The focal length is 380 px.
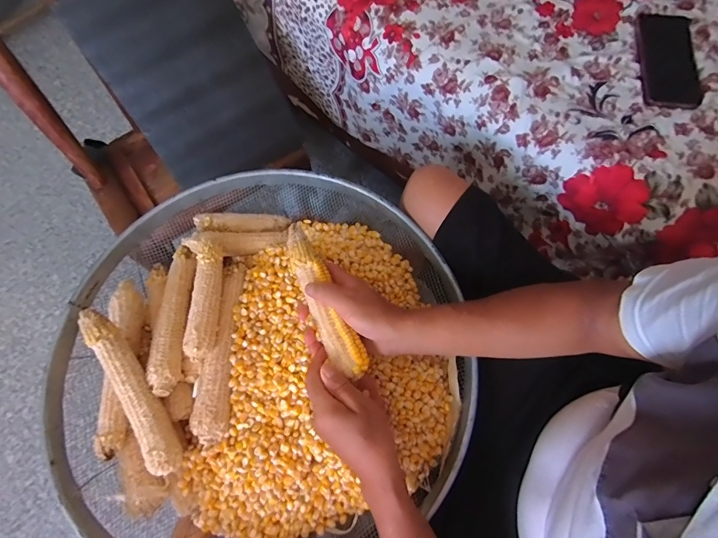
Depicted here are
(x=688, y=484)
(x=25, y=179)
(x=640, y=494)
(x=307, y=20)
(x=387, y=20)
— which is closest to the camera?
(x=688, y=484)

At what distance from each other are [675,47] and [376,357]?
652mm

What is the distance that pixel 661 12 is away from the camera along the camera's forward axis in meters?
0.605

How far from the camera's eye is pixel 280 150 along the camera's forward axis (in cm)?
71.4

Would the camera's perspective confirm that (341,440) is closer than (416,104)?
Yes

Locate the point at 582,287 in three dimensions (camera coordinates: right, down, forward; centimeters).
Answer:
(24.6, 2.0, 41.4)

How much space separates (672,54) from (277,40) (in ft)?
2.172

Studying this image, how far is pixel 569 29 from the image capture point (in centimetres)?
59.2

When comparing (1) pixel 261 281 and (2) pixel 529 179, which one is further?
(2) pixel 529 179

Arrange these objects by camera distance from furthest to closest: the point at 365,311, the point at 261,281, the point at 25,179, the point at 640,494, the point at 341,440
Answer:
the point at 25,179
the point at 261,281
the point at 365,311
the point at 341,440
the point at 640,494

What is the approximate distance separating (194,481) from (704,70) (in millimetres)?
912

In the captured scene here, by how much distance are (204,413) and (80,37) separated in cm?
59.2

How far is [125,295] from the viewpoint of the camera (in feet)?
1.629

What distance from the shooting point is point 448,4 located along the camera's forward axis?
596mm

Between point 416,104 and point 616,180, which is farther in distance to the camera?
point 416,104

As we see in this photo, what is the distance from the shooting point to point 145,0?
577mm

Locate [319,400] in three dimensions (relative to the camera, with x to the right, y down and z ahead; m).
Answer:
(-0.041, 0.137, 0.392)

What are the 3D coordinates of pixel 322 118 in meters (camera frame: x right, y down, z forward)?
(-0.084, -0.347, 0.870)

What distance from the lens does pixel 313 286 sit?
43.3cm

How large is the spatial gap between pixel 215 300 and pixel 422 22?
51.5 cm

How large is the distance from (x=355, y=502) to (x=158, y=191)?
623mm

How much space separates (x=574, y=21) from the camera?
59.4 cm

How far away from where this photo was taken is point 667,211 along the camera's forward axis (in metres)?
0.504
